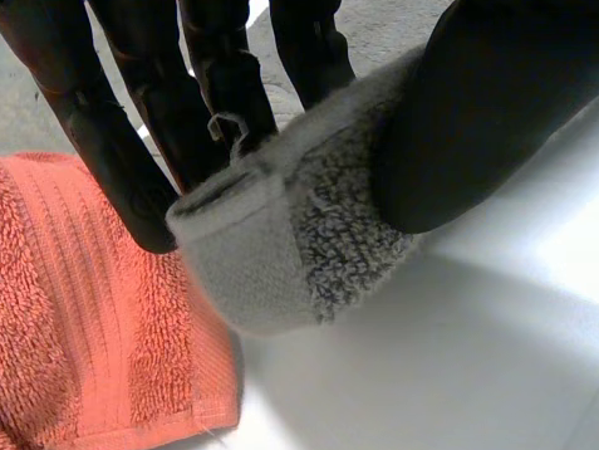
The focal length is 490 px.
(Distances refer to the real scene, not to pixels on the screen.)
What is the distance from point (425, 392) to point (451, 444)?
0.016 metres

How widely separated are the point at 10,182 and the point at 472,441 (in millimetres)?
189

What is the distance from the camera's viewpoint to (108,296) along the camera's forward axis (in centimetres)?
19.1

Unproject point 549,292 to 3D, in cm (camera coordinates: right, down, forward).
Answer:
(7.1, 1.9, 14.0)

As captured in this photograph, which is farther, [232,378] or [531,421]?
[232,378]

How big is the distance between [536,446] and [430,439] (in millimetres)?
27

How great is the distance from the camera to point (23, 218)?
18.9 cm

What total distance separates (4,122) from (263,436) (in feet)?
1.496

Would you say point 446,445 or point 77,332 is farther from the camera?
point 77,332

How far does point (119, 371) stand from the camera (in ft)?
0.608

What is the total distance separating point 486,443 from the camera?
127mm

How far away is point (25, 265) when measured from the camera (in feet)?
0.606

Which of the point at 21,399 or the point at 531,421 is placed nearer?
the point at 531,421

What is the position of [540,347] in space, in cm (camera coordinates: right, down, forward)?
(6.5, 3.3, 13.3)

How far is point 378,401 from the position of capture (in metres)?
0.150

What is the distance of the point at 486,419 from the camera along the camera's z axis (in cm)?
13.1

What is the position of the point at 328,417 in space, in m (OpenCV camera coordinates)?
(0.009, 0.062, 0.156)

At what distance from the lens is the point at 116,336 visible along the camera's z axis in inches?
7.40

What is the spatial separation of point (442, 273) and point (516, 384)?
4.2cm

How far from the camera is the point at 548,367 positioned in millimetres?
130
